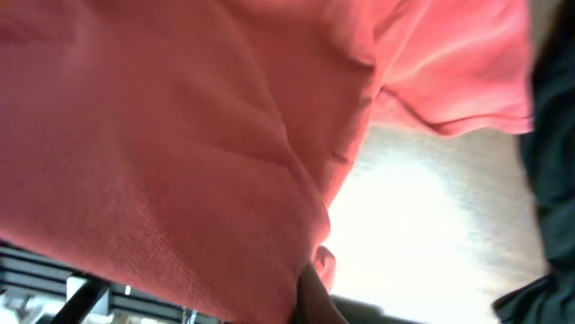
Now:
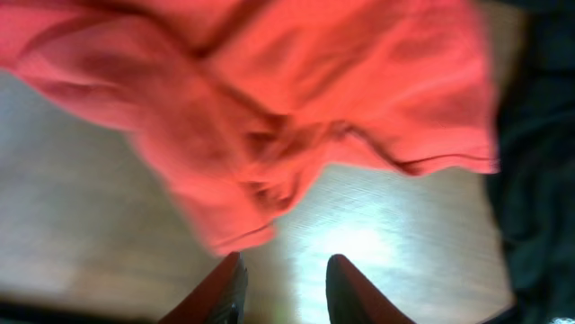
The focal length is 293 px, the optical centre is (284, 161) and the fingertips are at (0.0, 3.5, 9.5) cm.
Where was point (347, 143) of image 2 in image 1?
[381, 102]
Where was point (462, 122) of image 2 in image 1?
[497, 80]
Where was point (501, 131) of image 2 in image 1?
[537, 90]
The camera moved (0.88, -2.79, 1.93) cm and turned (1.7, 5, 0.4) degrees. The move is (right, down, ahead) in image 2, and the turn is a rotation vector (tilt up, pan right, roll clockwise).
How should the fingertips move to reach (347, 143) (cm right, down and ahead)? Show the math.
In image 1: (381, 102)
Lens distortion: small
With the camera's turn undone = (381, 102) rotated by (-1.7, -5, -0.4) degrees = (353, 112)
Parallax in y = 112 - 143 = -31 px
Pixels from centre = 112 - 161 = -49 px
Depth = (focal length × move down - pixels from centre × move ahead) / parallax = (293 × (-2.79) - (-49) × 1.93) / (-31) = (-817.47 - (-94.57)) / (-31) = -722.9 / (-31) = 23.3 cm
Right of the camera = (x - centre x) × depth / focal length = (347 - 284) × 23.3 / 293 = 5.0 cm
Down from the camera = (y - centre y) × depth / focal length = (143 - 161) × 23.3 / 293 = -1.4 cm
From the fingertips = (right, down, depth) - fingertips = (5.0, -1.4, 23.3) - (0.0, 3.5, 9.5) = (5.0, -4.9, 13.8) cm
Would closing now pinch that exact spot? no
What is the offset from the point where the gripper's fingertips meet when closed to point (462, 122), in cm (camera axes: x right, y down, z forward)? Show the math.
In image 1: (497, 80)
Lens distortion: small
With the camera's turn undone = (497, 80) rotated by (-1.7, -5, -0.4) degrees = (458, 92)
Parallax in y = 92 - 122 = -30 px
Pixels from centre = 92 - 161 = -69 px
Depth = (focal length × move down - pixels from centre × move ahead) / parallax = (293 × (-2.79) - (-69) × 1.93) / (-30) = (-817.47 - (-133.17)) / (-30) = -684.3 / (-30) = 22.8 cm
Right of the camera ≈ 14.0 cm
Down from the camera ≈ -3.0 cm
From the fingertips = (right, down, depth) - fingertips = (14.0, -3.0, 22.8) - (0.0, 3.5, 9.5) = (14.0, -6.5, 13.3) cm
Would closing now pinch that exact spot? no
